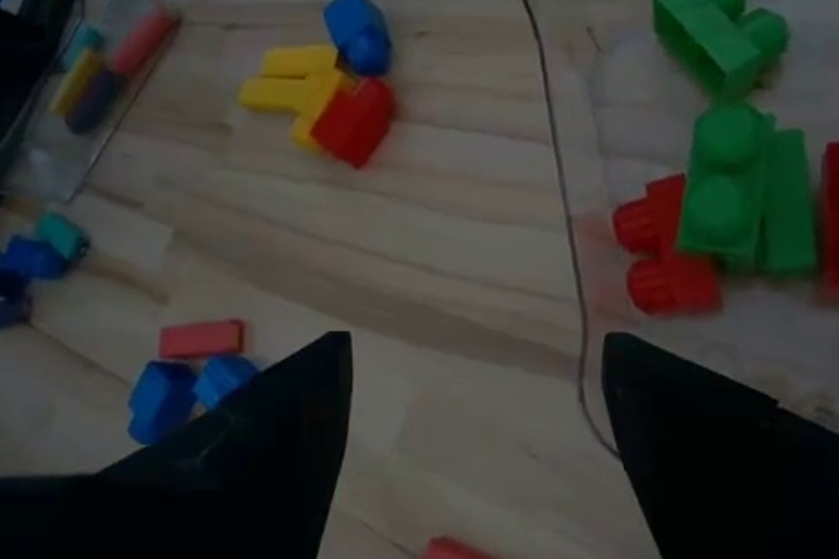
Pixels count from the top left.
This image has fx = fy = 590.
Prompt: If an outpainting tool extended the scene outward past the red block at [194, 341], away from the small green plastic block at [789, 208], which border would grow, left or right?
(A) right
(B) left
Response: B

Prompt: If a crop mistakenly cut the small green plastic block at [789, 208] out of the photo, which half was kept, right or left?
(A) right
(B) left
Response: B

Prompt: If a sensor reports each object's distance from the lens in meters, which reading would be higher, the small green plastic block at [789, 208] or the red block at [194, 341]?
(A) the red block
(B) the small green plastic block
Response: A

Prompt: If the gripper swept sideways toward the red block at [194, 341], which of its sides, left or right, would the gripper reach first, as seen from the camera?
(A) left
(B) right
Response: B

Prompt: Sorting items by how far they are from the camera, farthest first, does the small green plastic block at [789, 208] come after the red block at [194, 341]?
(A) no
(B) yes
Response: B

